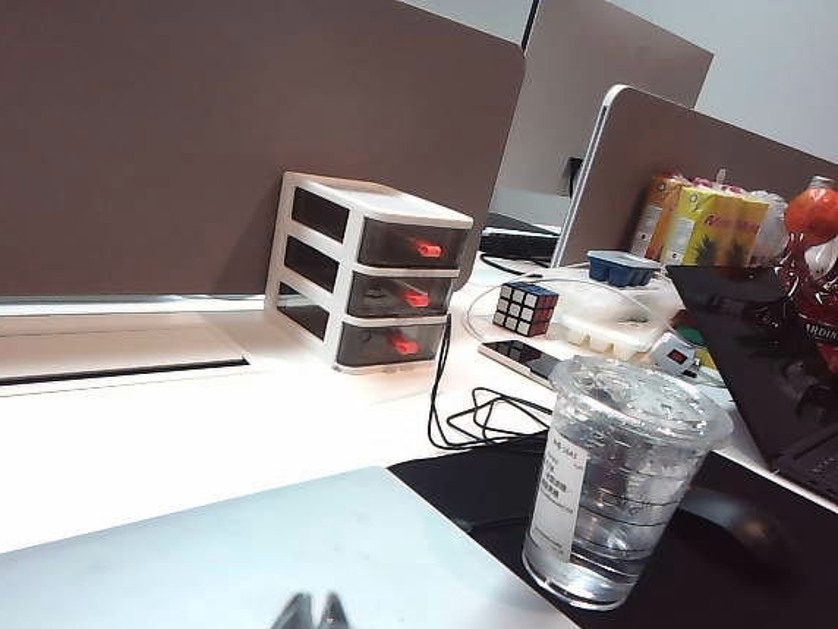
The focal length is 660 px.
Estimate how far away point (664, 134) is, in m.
1.051
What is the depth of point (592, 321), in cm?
88.1
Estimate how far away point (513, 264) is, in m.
1.342
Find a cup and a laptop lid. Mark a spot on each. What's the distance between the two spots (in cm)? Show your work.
Cup: at (617, 483), depth ~ 34.3 cm
Laptop lid: at (120, 585), depth ~ 29.2 cm
Difference across the image ~ 23.8 cm
Depth difference = 34.3 - 29.2 = 5.1 cm
Straight-line distance = sqrt(difference across the image**2 + depth difference**2) = sqrt(23.8**2 + 5.1**2) = 24.3 cm
